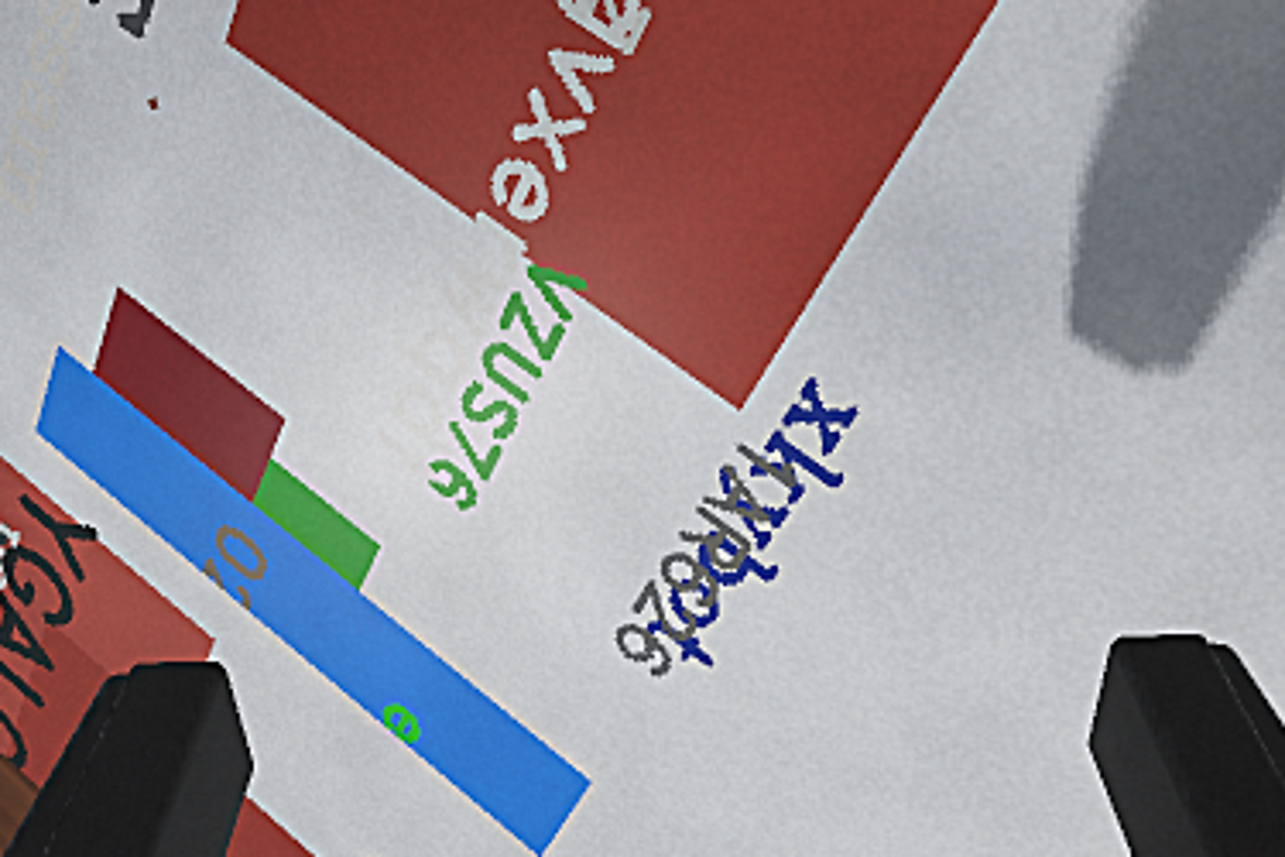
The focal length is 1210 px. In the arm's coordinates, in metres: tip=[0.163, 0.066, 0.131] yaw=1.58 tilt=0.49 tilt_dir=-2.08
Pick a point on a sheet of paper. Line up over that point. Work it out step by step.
Sheet of paper: pixel (738, 330)
Where the gripper would land: (821, 496)
Offset right in the picture ≈ -0.009 m
Offset up in the picture ≈ 0.017 m
Picture right, in the arm's axes = (cos(yaw), sin(yaw)) = (cos(1.58), sin(1.58)) = (-0.009, 1.000)
Picture up, in the arm's axes = (-sin(yaw), cos(yaw)) = (-1.000, -0.009)
Move = offset right × picture right + offset up × picture up = -0.009 × (-0.009, 1.000) + 0.017 × (-1.000, -0.009) = (-0.017, -0.009) m
Goal = tip + move = (0.163, 0.066) + (-0.017, -0.009) = (0.146, 0.057) m
Distance to move = √((-0.017)² + (-0.009)²) = 0.019 m
Lined up before the move (within 0.02 m)? 0.019 < 0.02, so yes
